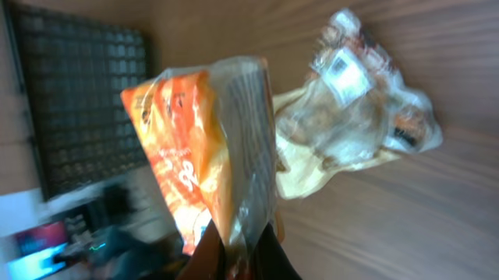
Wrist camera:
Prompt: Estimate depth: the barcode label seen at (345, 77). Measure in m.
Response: It's 0.248 m away.

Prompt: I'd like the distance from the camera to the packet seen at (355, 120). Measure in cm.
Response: Roughly 25.8 cm.

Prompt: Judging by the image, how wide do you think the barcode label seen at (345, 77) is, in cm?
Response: About 3.8 cm.

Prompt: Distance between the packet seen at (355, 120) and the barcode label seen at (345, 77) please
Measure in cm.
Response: approx 4.6 cm

